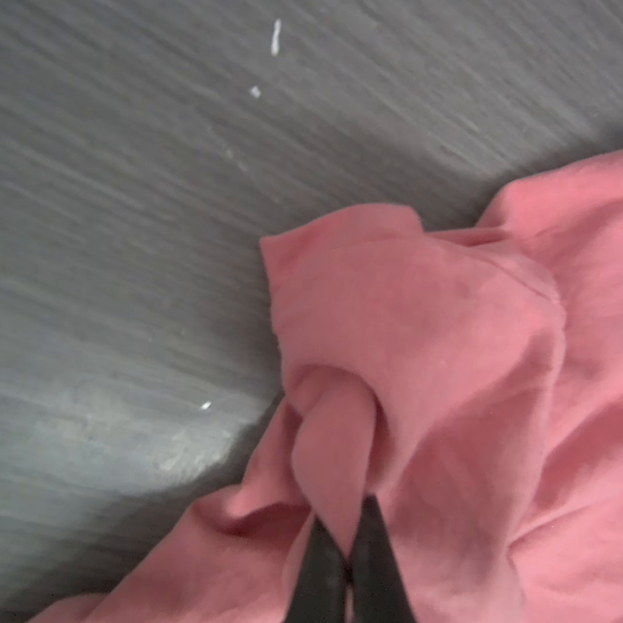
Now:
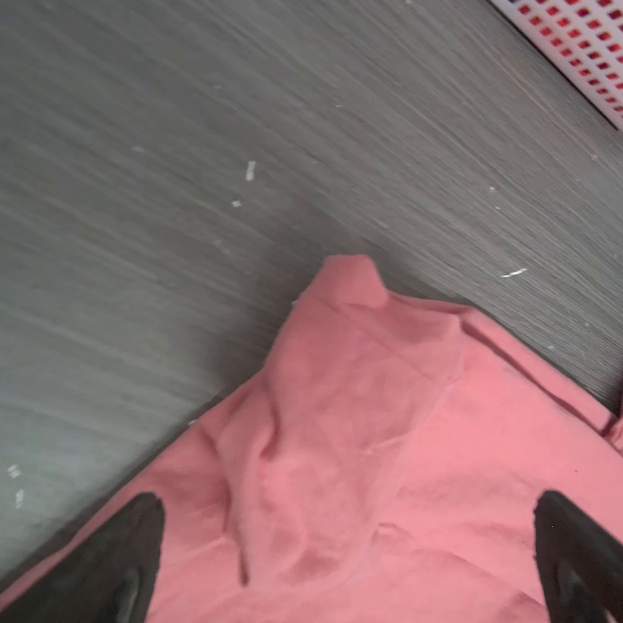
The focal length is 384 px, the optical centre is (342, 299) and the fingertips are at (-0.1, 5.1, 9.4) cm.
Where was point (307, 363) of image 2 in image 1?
[376, 334]
